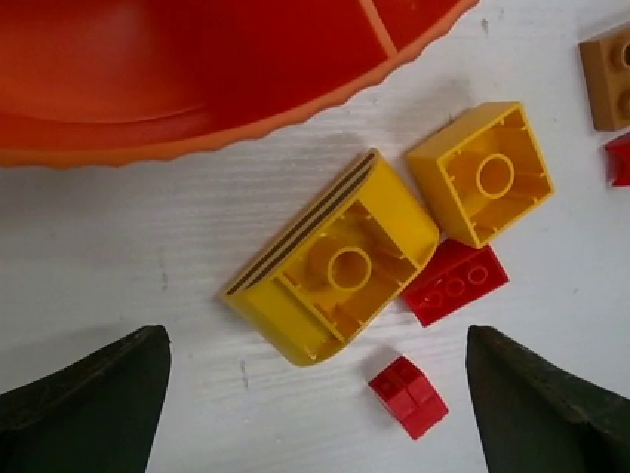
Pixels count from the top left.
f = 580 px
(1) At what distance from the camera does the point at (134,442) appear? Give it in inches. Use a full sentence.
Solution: The distance between the lens and the point at (134,442) is 4.9 inches.
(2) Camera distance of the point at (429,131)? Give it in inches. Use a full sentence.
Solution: The point at (429,131) lies at roughly 7.3 inches from the camera.
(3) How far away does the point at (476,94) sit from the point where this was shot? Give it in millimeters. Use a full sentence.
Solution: Along the camera's viewing axis, the point at (476,94) is 188 millimeters out.
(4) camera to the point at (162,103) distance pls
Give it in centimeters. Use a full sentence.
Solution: The distance between the lens and the point at (162,103) is 14.6 centimeters.
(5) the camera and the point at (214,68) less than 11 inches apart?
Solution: yes
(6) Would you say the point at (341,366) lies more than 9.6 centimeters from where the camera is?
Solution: yes
